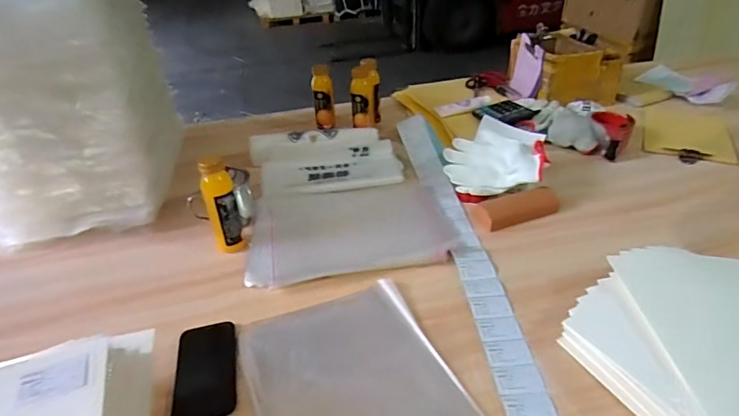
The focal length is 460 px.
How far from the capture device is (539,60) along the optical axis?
118.5 cm

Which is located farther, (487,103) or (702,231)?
(487,103)

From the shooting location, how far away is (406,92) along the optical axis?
4.345 ft

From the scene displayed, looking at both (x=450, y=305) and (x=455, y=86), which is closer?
(x=450, y=305)

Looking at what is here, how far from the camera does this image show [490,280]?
725mm

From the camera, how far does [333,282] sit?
0.732 metres

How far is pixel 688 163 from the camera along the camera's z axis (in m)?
0.981

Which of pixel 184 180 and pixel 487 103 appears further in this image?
pixel 487 103

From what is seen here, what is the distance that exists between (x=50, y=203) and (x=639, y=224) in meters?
1.049

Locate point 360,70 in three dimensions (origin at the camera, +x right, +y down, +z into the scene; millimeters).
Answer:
(-22, -316, 1070)

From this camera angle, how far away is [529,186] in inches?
35.88

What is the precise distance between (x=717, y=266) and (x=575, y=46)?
861 mm

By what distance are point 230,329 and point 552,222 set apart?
23.14 inches

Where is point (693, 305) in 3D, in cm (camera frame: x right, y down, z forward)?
(41.7, 12.5, 59.6)

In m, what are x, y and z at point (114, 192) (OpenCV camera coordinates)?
(-0.470, -0.028, 0.852)

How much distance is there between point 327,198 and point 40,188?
494mm

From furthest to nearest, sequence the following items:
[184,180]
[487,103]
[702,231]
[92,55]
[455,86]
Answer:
[455,86] → [487,103] → [184,180] → [702,231] → [92,55]

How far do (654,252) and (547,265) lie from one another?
16.0 cm

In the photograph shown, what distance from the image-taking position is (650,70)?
4.477 feet

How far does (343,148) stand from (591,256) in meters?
0.537

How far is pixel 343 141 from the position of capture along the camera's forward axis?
3.387ft

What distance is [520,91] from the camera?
1286 millimetres

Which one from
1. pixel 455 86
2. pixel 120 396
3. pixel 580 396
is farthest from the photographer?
pixel 455 86
